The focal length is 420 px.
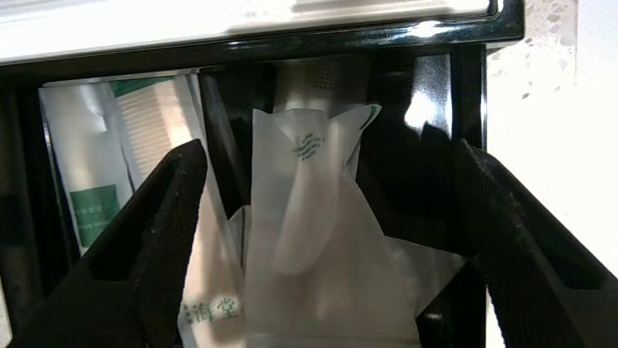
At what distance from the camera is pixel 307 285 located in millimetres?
163

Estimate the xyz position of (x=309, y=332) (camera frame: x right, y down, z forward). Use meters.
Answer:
(0.000, 0.062, 0.165)

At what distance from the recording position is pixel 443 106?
17.7cm

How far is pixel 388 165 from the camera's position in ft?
0.603

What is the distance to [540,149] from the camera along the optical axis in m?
0.188

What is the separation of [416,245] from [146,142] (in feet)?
0.392

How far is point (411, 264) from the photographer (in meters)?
0.164

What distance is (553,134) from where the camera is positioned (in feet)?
0.613

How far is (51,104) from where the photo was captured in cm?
19.3

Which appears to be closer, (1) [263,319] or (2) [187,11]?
(2) [187,11]

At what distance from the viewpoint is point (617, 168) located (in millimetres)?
185

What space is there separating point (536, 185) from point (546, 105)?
0.035 m

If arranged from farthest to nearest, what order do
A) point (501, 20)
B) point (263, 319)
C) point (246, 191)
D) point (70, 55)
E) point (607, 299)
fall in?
point (246, 191) > point (263, 319) > point (70, 55) > point (501, 20) > point (607, 299)

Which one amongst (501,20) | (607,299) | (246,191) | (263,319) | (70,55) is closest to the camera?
(607,299)

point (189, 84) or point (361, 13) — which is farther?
point (189, 84)

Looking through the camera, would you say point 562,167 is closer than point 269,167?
No

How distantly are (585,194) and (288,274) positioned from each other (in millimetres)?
135

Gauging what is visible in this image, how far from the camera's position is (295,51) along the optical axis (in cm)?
13.1

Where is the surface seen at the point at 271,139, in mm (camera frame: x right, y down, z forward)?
(-15, -13, 162)

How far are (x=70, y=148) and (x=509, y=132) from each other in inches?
7.92

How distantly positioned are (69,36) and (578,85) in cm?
20.2

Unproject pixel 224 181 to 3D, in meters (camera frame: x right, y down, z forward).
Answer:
(-0.039, 0.003, 0.193)

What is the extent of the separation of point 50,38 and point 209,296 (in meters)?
0.116
